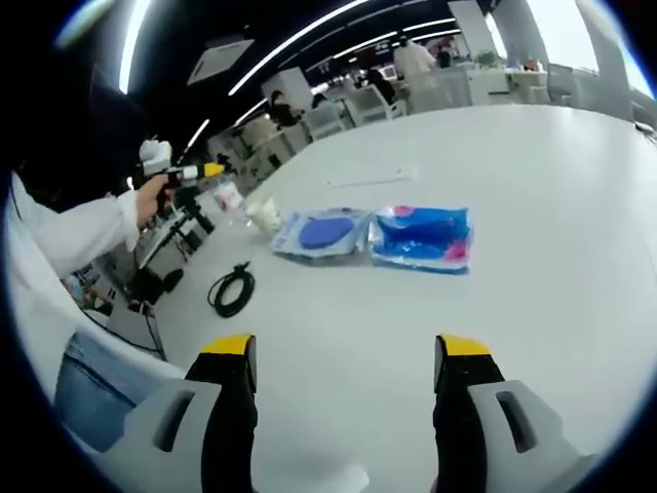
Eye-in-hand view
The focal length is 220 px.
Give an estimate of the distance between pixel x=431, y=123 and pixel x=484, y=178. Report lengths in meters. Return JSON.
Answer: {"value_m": 0.438}
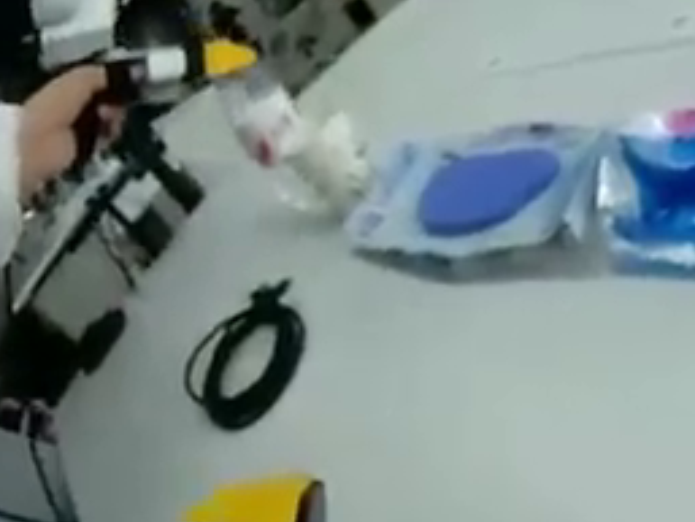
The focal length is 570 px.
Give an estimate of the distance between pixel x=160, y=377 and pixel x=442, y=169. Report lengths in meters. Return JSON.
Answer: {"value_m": 0.343}
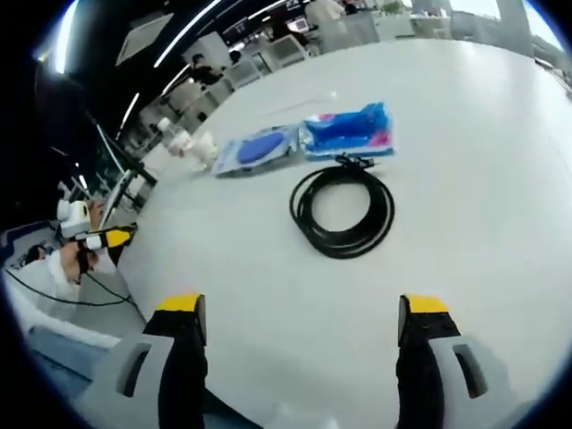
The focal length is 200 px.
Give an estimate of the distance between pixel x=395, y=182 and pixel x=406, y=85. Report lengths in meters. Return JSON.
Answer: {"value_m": 0.273}
